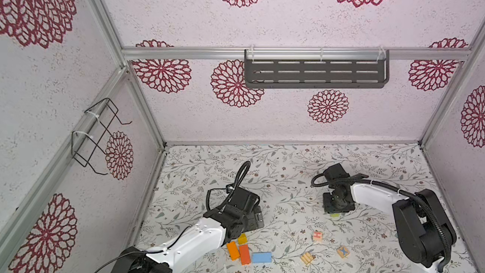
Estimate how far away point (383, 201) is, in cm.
62.9
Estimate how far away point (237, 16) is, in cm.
86.8
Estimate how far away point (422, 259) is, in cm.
53.8
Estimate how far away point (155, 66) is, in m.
1.00
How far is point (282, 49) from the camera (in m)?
0.94
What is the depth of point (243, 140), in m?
1.27
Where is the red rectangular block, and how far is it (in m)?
(243, 250), 0.921 m
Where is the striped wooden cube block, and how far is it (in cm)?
(307, 257), 89.4 cm
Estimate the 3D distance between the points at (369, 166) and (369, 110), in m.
0.23
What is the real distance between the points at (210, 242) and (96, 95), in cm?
62.1
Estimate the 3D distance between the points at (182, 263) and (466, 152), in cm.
102.2
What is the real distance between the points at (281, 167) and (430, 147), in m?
0.69
